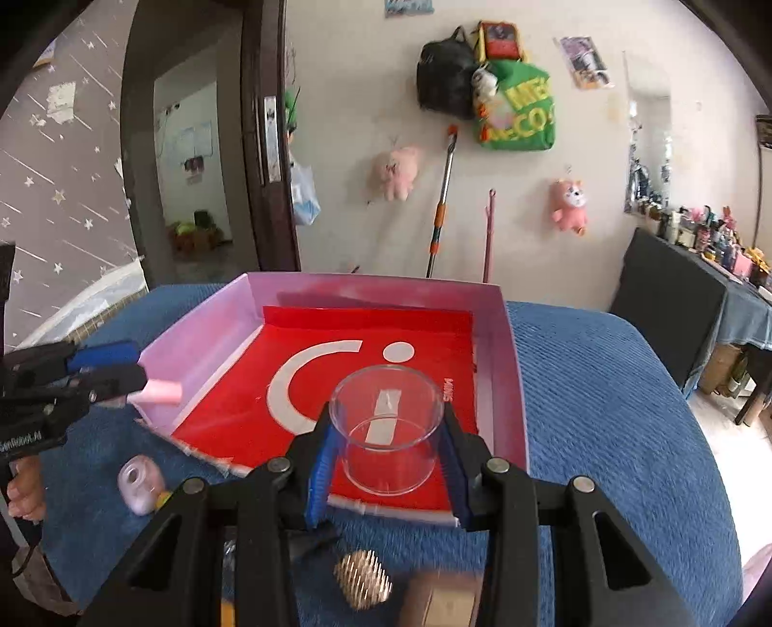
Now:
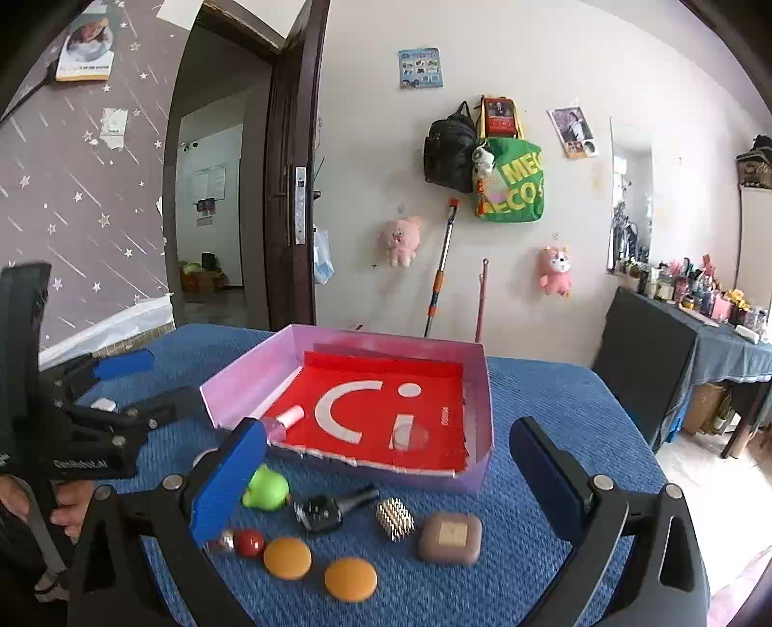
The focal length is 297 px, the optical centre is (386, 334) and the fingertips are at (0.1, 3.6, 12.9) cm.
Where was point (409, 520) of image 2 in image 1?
[383, 584]
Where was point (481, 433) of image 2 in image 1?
[502, 417]
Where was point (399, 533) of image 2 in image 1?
[367, 603]
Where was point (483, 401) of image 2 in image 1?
[504, 368]
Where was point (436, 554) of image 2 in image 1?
out of view
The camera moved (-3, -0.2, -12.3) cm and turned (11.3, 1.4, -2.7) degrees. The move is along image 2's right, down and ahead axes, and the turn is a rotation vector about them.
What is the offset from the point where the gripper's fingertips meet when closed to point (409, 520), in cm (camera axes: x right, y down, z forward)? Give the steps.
Same point in image 1: (383, 584)
Lens distortion: too large to triangulate
Depth by eye ~ 20.5 cm
Right of the camera ~ 1.9 cm
Down from the camera ~ 15.0 cm
Offset = (right, down, depth) - fingertips = (1.9, 15.0, 20.5) - (0.1, 3.6, 12.9) = (1.8, 11.4, 7.6) cm
Is that point where the fingertips would close? no
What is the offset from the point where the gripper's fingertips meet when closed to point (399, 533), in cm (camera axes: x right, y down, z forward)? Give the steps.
Same point in image 1: (367, 603)
Lens distortion: too large to triangulate
Depth by eye ~ 20.0 cm
Right of the camera ~ 1.1 cm
Down from the camera ~ 16.0 cm
Offset = (right, down, depth) - fingertips = (1.1, 16.0, 20.0) - (0.1, 3.6, 12.9) = (1.0, 12.4, 7.1) cm
Is that point where the fingertips would close? no
